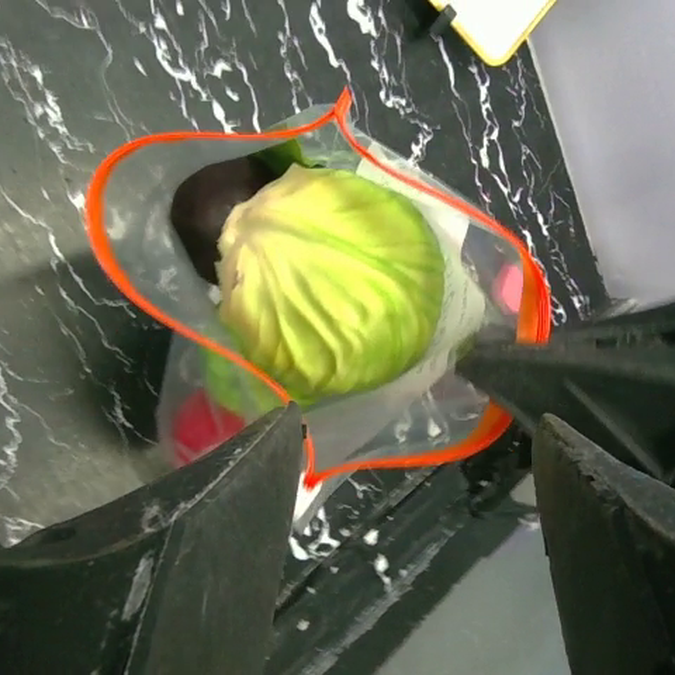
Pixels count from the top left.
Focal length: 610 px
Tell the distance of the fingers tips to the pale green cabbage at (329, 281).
It measures 87 mm.
